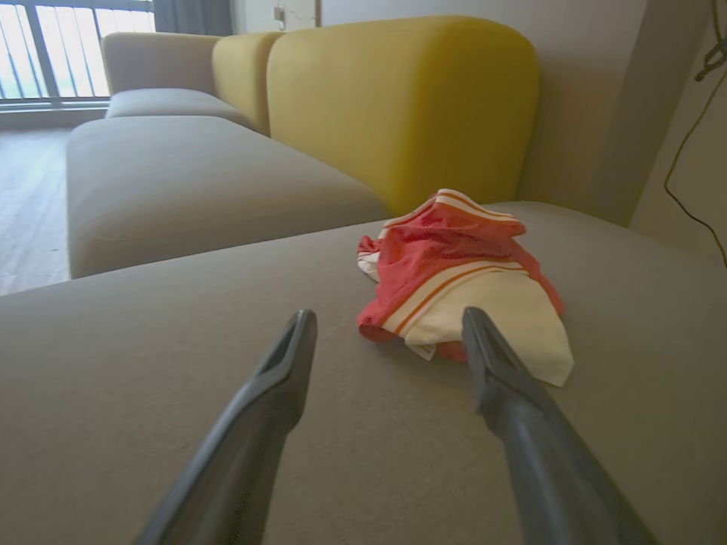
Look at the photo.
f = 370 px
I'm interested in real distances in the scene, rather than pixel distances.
<question>Determine the distance from point x=353, y=506 to point x=210, y=169.</question>
<answer>73.3cm</answer>
<question>distance camera point x=210, y=169</question>
<answer>77.4cm</answer>
<question>Depth of point x=353, y=506 from the viewer?</question>
<answer>20.5cm</answer>
